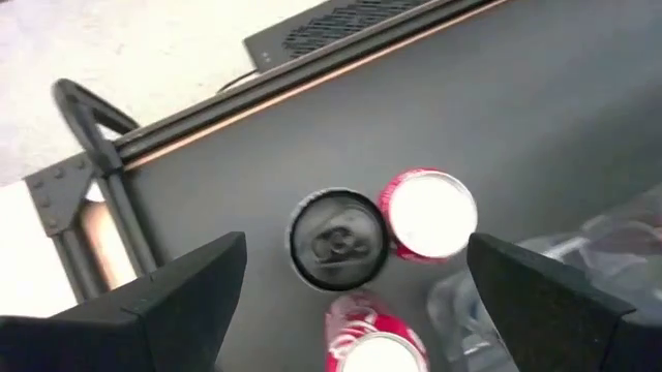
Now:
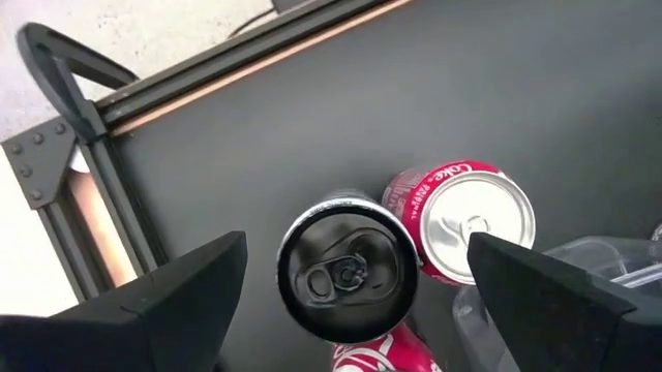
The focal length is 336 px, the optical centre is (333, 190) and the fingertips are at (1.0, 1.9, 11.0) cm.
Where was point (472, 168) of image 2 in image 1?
[424, 170]
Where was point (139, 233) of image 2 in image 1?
[146, 253]
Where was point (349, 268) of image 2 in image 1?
[340, 234]
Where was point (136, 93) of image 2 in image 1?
[148, 133]
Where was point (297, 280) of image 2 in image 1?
[303, 247]
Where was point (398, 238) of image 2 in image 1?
[374, 213]
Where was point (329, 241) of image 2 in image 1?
[326, 217]
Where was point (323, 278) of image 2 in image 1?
[322, 245]
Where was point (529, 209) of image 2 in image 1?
[469, 199]
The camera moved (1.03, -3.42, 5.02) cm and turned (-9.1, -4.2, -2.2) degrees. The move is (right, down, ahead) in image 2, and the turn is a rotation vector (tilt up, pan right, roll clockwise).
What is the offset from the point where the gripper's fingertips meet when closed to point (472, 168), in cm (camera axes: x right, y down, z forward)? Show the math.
In image 1: (424, 170)
Lens distortion: small
With the camera's turn undone = (424, 170) rotated by (9.1, 4.2, 2.2) degrees = (455, 119)
Disparity in y = 119 - 168 = -49 px
Pixels from centre = 119 - 190 = -71 px
Depth = (focal length * move down - pixels from centre * move ahead) / disparity = (336 * (-3.42) - (-71) * 5.02) / (-49) = (-1149.12 - (-356.42)) / (-49) = -792.7 / (-49) = 16.2 cm
Right of the camera = (x - centre x) * depth / focal length = (472 - 333) * 16.2 / 336 = 6.7 cm
Down from the camera = (y - centre y) * depth / focal length = (168 - 190) * 16.2 / 336 = -1.1 cm
Offset = (right, down, depth) - fingertips = (6.7, -1.1, 16.2) - (1.0, 1.9, 11.0) = (5.7, -3.0, 5.2) cm
Would closing now pinch that exact spot? no
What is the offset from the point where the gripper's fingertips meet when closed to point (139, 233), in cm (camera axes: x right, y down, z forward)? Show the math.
In image 1: (146, 253)
Lens distortion: small
With the camera's turn undone = (146, 253) rotated by (9.1, 4.2, 2.2) degrees = (178, 191)
Disparity in y = 191 - 233 = -42 px
Pixels from centre = 191 - 190 = 1 px
Depth = (focal length * move down - pixels from centre * move ahead) / disparity = (336 * (-3.42) - 1 * 5.02) / (-42) = (-1149.12 - 5.02) / (-42) = -1154.14 / (-42) = 27.5 cm
Right of the camera: about -16.0 cm
Down from the camera: about 3.6 cm
Offset = (right, down, depth) - fingertips = (-16.0, 3.6, 27.5) - (1.0, 1.9, 11.0) = (-17.0, 1.7, 16.5) cm
Would closing now pinch that exact spot? no
